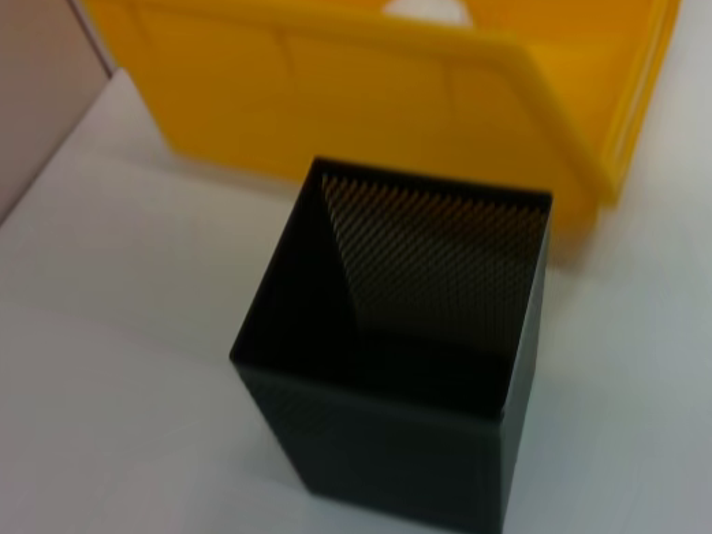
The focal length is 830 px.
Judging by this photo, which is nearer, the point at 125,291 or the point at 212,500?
the point at 212,500

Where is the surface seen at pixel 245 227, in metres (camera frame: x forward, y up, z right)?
(0.376, 0.018, -0.050)

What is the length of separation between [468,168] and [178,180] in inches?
5.95

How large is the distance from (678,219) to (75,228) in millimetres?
267

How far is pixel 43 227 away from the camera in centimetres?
39.5

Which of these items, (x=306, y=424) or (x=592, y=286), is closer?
(x=306, y=424)

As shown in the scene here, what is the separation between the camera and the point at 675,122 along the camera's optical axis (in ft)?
1.222

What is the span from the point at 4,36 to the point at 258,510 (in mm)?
237

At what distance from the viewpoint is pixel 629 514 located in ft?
0.915

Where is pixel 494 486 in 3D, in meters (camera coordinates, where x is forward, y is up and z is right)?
(0.234, -0.062, 0.039)

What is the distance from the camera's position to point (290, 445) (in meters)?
0.257

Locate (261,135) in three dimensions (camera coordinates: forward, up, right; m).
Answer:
(0.358, 0.056, -0.040)

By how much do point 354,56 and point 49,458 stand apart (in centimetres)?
19.2

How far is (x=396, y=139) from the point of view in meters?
0.320

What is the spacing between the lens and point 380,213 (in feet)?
0.853

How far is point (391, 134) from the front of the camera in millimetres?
318

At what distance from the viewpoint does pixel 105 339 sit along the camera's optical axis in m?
0.354

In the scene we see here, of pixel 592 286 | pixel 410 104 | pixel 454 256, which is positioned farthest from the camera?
pixel 592 286

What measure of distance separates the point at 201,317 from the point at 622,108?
187 millimetres

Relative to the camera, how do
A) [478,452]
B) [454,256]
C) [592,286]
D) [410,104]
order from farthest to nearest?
[592,286], [410,104], [454,256], [478,452]

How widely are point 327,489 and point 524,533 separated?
0.069 metres

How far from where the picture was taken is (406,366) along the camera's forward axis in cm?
32.0
